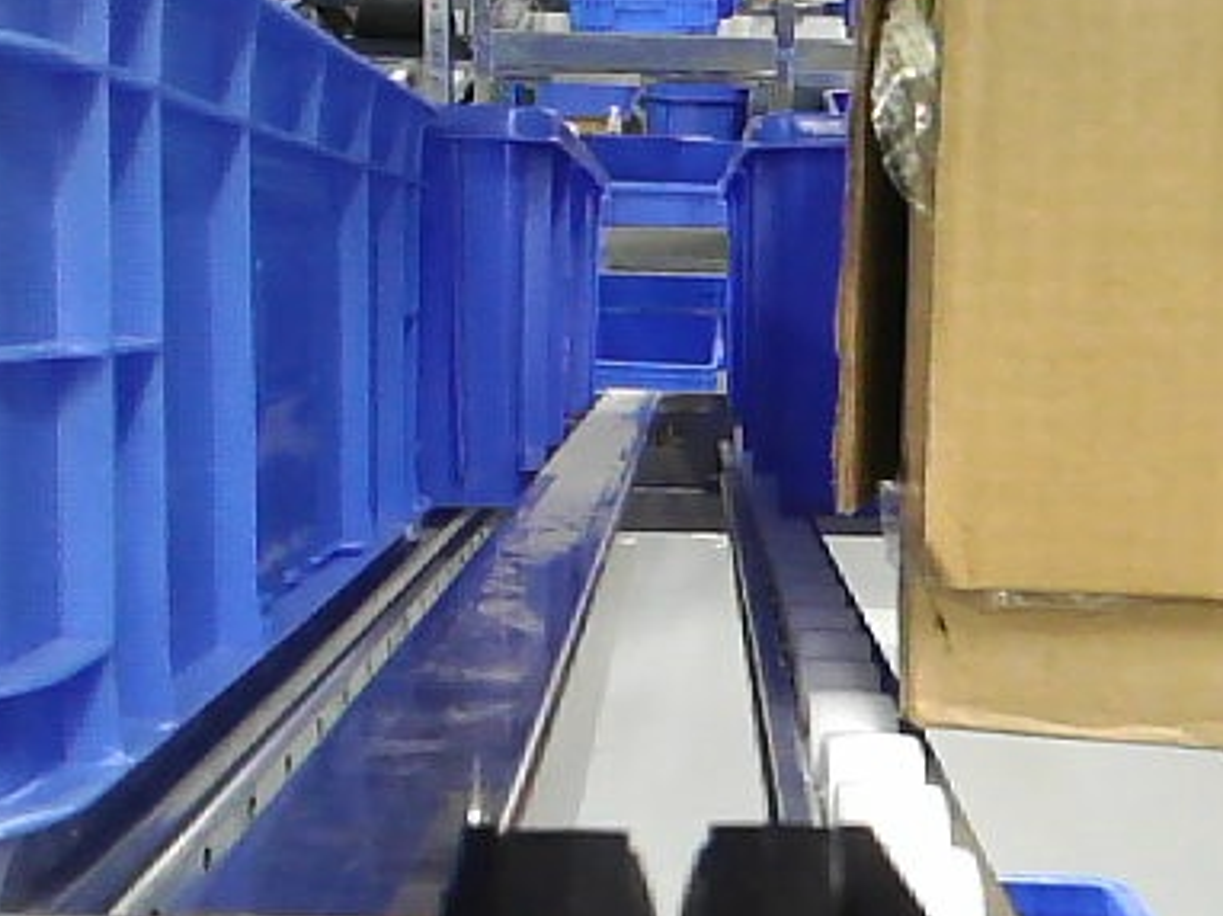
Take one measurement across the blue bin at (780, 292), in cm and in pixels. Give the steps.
Physical size ≈ 15.6 cm
Edge pixels: (772, 480), (788, 115)
Size in the image = √((788 - 772)² + (480 - 115)²) = 365 px
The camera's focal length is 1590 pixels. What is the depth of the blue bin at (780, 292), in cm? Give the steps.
Distance from the camera = focal length × physical size / size in the image = 1590 × 15.6 / 365 = 68.0 cm
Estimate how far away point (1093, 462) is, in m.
0.34
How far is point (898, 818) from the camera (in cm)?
31.4
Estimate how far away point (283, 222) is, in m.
0.41
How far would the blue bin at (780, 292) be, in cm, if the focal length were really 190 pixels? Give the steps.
Distance from the camera = focal length × physical size / size in the image = 190 × 15.6 / 365 = 8.1 cm
